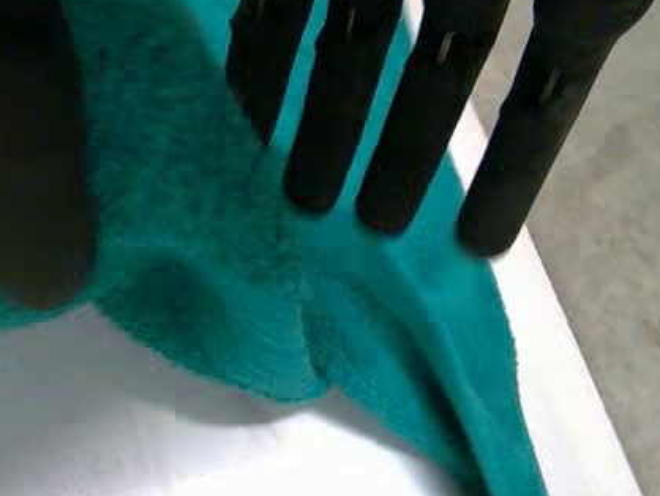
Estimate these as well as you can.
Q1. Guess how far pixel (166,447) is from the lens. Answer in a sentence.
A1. The z-distance from the camera to pixel (166,447) is 16.7 centimeters.

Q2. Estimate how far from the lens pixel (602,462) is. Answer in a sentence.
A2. Pixel (602,462) lies at roughly 51.3 centimeters from the camera.

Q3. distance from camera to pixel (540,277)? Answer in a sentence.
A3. Pixel (540,277) is at a depth of 62.8 centimeters.

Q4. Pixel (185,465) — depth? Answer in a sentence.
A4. In camera coordinates, pixel (185,465) has a depth of 17.0 centimeters.

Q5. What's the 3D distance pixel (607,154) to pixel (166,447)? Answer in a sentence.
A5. Pixel (607,154) and pixel (166,447) are 59.5 centimeters apart.

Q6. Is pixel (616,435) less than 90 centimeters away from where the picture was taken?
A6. Yes.

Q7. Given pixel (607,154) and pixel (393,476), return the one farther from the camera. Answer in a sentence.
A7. In terms of distance to the camera, between pixel (607,154) and pixel (393,476) the larger belongs to pixel (607,154).

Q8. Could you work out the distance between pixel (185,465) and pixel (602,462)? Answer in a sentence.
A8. distance from pixel (185,465) to pixel (602,462) is roughly 44.5 centimeters

